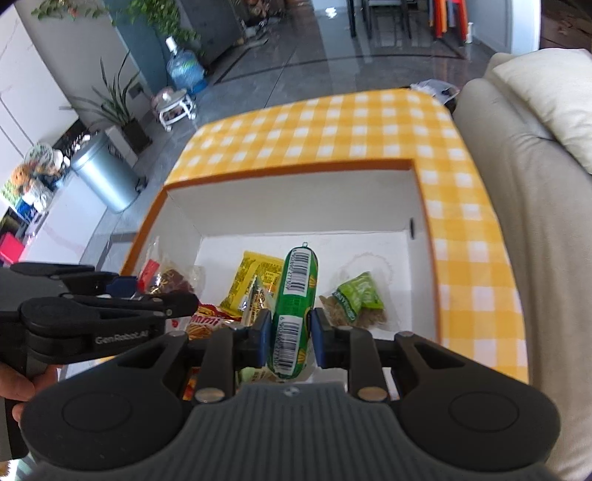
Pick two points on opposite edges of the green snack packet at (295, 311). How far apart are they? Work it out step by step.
True span: about 1.6 cm
Opposite edges: (275, 308), (307, 313)
Span in the image = sqrt((307 - 275)^2 + (313 - 308)^2) = 32 px
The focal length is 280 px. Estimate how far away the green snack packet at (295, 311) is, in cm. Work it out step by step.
Distance = focal length * true span / span in the image = 280 * 1.6 / 32 = 14.0 cm
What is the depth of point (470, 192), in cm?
33.3
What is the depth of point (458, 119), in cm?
64.0
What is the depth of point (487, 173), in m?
0.505
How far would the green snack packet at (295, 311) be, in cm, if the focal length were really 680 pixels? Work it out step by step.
Distance = focal length * true span / span in the image = 680 * 1.6 / 32 = 34.0 cm
